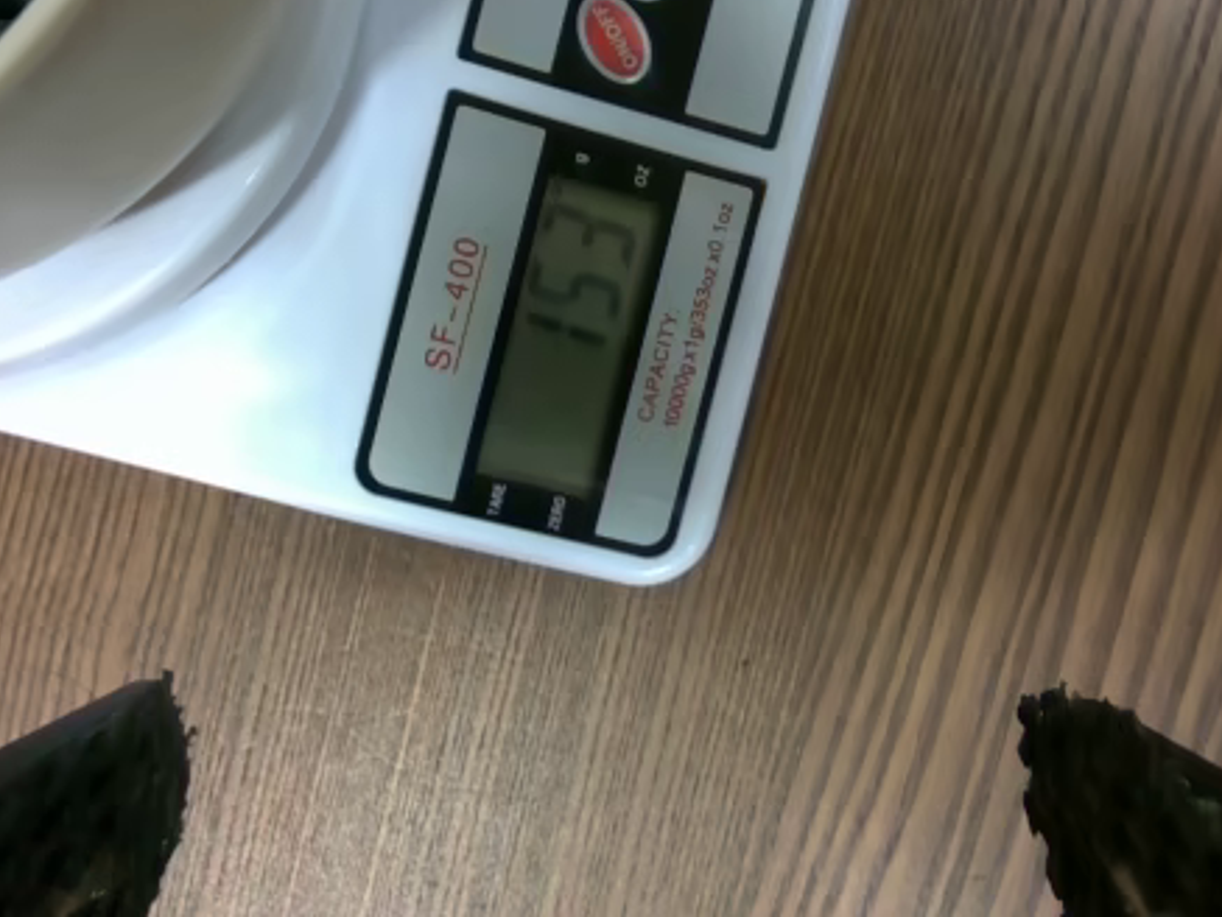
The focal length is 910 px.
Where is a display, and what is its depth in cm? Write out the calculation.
Pixel: (591, 258)
Edges: (536, 486), (611, 190)
Apparent size = √((611 − 536)² + (486 − 190)²) = 305 px
Physical size ≈ 5.1 cm
Depth = focal length × physical size / apparent size = 910 × 5.1 / 305 = 15.2 cm
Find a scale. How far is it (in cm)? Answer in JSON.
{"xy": [412, 325], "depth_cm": 15.1}
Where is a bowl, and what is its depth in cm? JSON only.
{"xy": [96, 96], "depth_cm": 8.1}
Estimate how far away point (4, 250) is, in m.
0.091
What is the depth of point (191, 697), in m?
0.175
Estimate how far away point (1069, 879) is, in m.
0.094
